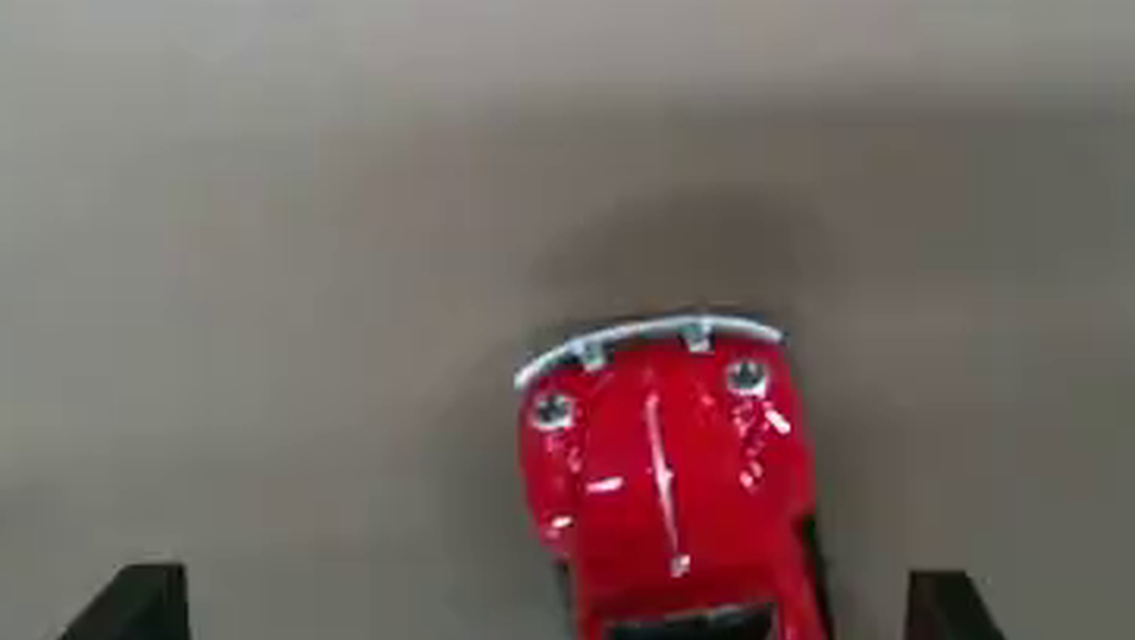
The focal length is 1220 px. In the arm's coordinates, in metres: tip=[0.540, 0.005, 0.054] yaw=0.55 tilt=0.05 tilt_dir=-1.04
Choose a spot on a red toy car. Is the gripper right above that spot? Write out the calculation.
Red toy car: at (659, 434)
Spot straight below the gripper: (569, 489)
Gap right in the picture ≈ 0.014 m
Gap up in the picture ≈ 0.009 m
Picture right, in the arm's axes = (cos(yaw), sin(yaw)) = (cos(0.55), sin(0.55)) = (0.853, 0.523)
Picture up, in the arm's axes = (-sin(yaw), cos(yaw)) = (-0.523, 0.853)
Move = gap right × picture right + gap up × picture up = 0.014 × (0.853, 0.523) + 0.009 × (-0.523, 0.853) = (0.007, 0.015) m
Goal = tip + move = (0.540, 0.005) + (0.007, 0.015) = (0.547, 0.020) m
Length of the move = √(0.007² + 0.015²) = 0.017 m
Lined up (within 0.02 m)? 0.017 < 0.02, so yes
